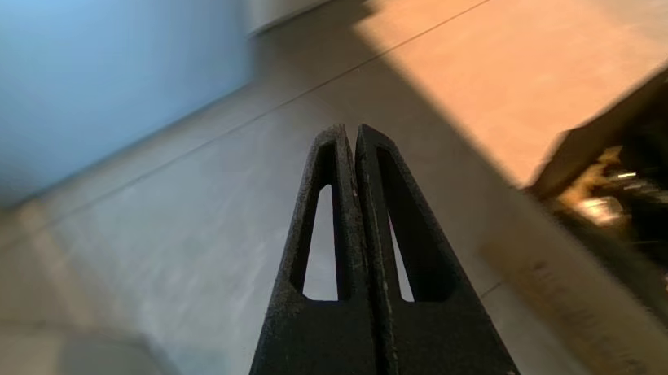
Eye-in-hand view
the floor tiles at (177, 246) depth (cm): 105.1
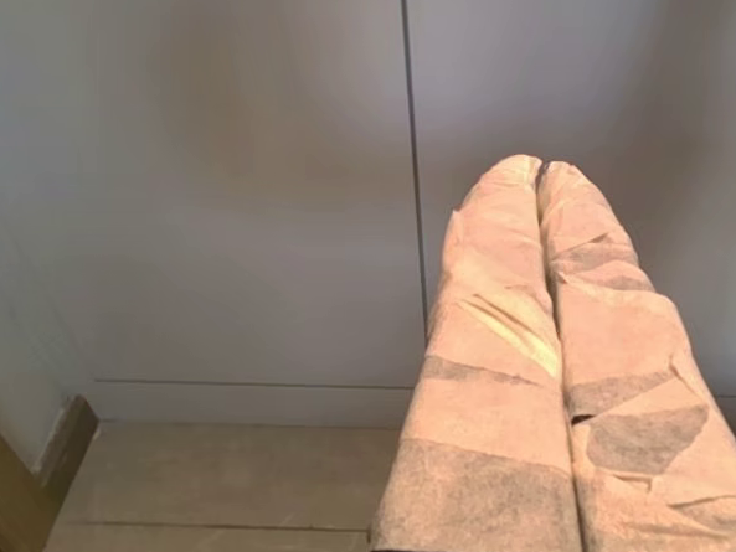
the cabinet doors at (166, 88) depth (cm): 77.0
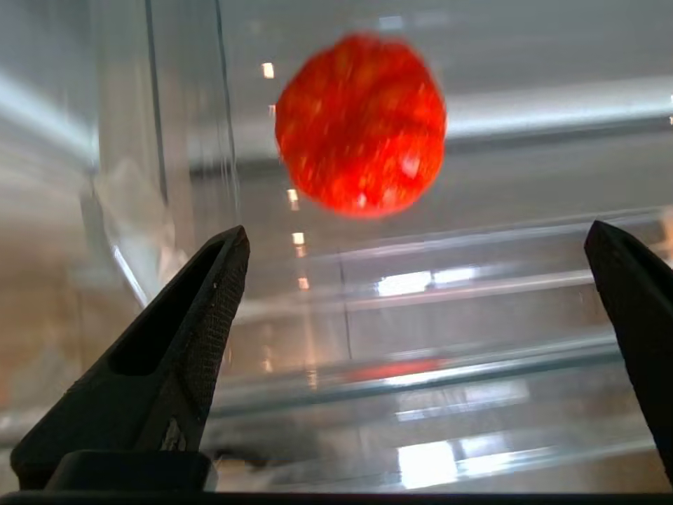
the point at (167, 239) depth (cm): 31.4
